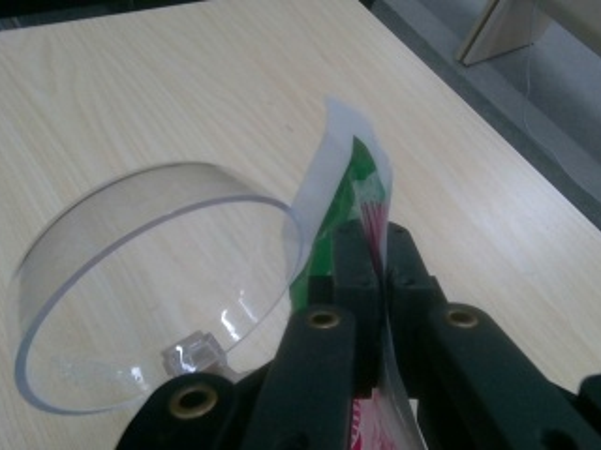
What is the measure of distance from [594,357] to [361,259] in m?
0.311

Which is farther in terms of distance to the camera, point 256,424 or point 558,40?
point 558,40

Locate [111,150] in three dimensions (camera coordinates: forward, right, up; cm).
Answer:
(30.9, -13.8, 5.5)

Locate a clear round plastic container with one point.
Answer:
(147, 272)

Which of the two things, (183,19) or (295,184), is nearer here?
(295,184)

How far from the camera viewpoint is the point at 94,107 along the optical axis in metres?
0.328

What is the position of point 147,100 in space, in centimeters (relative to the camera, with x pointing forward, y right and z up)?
(34.3, -12.5, 10.2)

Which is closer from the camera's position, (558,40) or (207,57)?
(207,57)

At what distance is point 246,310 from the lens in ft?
0.477

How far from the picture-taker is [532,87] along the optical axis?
1.632 metres

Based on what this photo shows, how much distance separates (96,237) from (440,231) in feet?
0.959

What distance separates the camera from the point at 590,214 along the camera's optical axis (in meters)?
1.307

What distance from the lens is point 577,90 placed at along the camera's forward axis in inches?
66.52

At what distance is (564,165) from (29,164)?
161.6 cm

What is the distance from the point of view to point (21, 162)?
290 mm

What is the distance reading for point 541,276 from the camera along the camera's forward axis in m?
0.327

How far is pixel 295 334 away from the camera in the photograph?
0.067m

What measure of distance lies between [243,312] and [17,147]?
247mm
